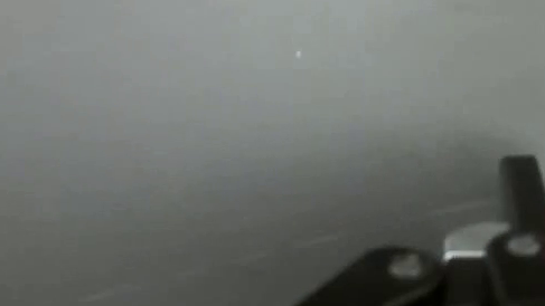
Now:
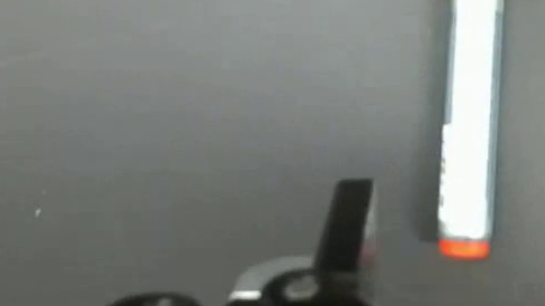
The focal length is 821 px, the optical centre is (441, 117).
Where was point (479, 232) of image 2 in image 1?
out of view
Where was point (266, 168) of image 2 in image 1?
out of view
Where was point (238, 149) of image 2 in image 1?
out of view
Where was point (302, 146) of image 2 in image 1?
out of view
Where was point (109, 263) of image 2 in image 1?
out of view
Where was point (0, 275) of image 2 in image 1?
out of view
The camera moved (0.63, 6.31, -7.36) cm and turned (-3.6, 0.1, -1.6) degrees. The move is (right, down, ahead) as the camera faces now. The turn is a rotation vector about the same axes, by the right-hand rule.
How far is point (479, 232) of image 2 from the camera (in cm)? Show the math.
In image 1: out of view, so can't triangulate
Estimated depth ≈ 28.5 cm
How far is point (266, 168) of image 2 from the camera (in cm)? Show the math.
In image 1: out of view, so can't triangulate
Estimated depth ≈ 29.3 cm
